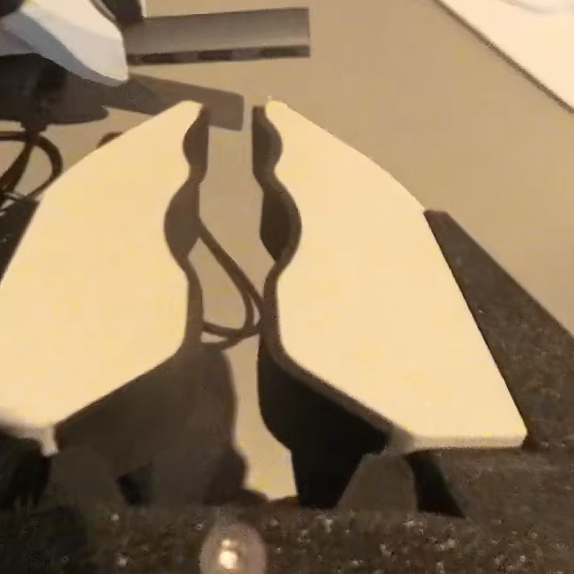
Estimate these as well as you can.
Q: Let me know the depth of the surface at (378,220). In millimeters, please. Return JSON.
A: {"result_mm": 92}
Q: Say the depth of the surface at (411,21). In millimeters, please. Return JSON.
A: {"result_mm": 328}
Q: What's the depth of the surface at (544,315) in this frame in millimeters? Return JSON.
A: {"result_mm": 82}
